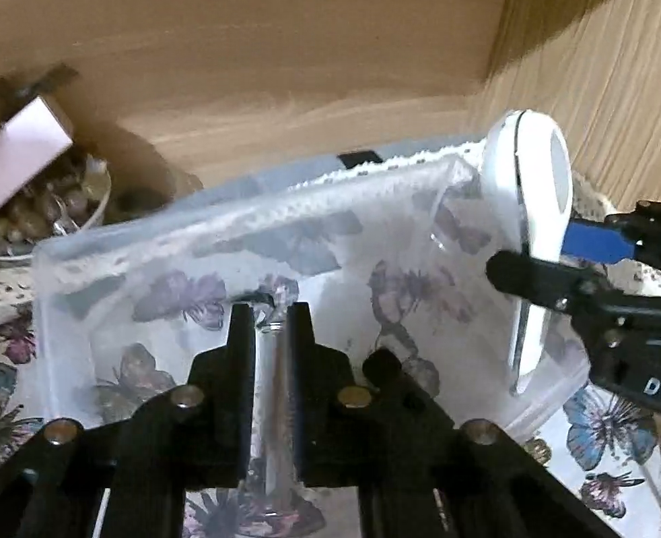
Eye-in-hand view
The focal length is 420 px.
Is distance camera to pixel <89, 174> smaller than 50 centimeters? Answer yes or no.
Yes.
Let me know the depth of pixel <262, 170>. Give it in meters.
Around 0.363 meters.
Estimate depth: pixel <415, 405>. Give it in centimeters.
Around 8.5 centimeters.
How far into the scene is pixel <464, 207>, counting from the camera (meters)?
Around 0.348 meters.
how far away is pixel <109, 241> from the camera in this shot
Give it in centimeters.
Around 16.8 centimeters.
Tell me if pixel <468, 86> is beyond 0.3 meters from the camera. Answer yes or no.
Yes.
